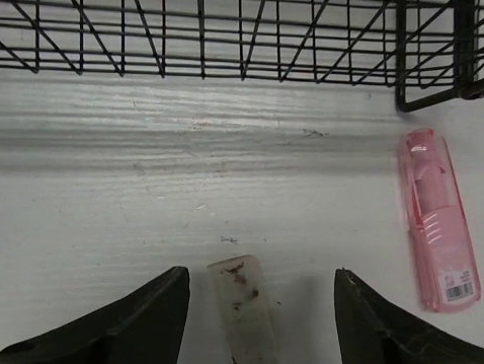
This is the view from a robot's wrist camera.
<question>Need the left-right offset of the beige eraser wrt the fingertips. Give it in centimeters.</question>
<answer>Left: 0.7 centimeters.</answer>
